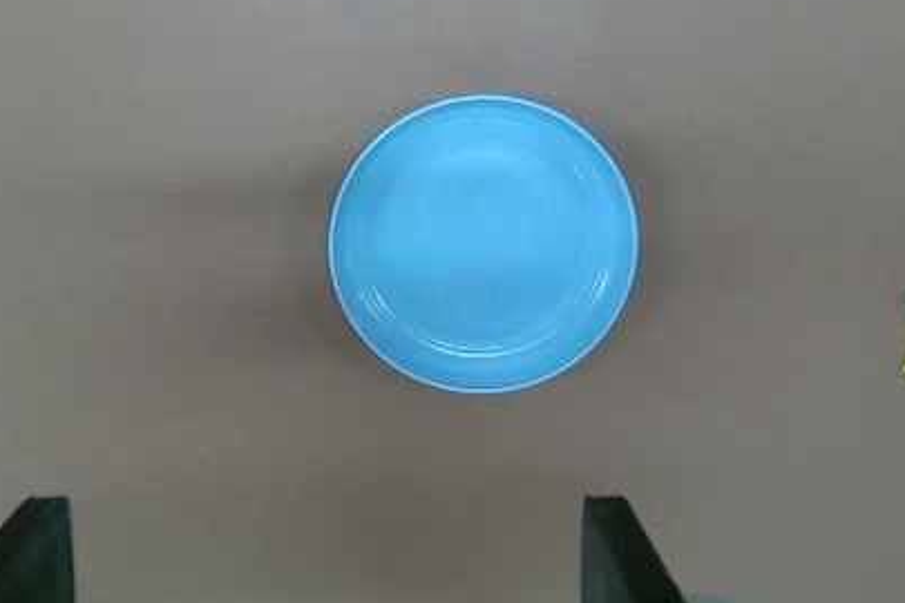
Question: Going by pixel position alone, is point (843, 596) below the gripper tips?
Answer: Yes.

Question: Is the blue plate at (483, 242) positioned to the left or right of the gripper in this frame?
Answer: I'd say right.

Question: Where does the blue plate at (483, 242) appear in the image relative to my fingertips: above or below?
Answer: In the image, the blue plate at (483, 242) is above the fingertips.

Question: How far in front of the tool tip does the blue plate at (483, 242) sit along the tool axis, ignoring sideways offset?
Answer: That'd be 40.8 cm.

